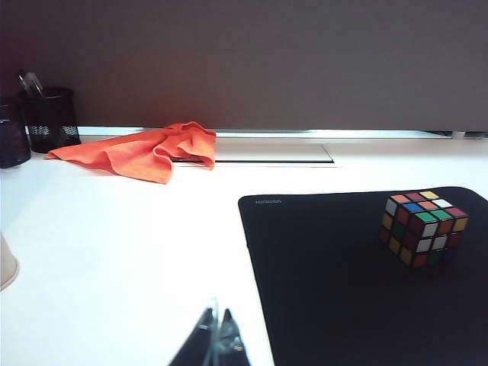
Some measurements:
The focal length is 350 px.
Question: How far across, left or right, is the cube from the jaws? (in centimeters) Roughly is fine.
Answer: right 18

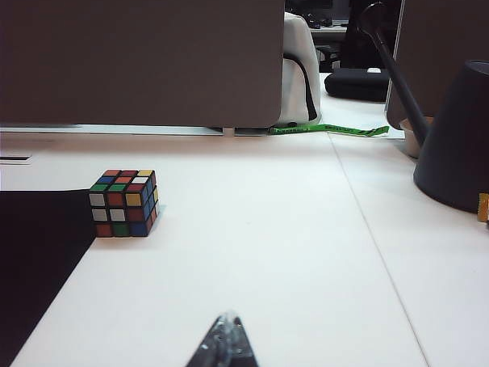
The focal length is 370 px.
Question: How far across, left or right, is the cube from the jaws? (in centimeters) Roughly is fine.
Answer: left 15

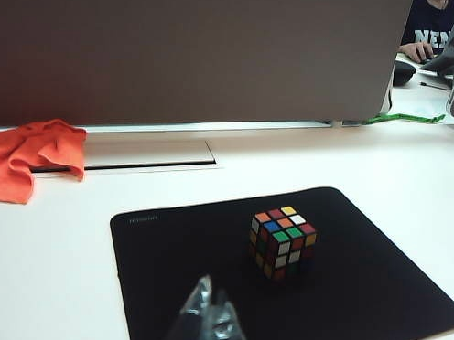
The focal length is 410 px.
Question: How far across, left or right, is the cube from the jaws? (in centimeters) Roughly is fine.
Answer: right 4

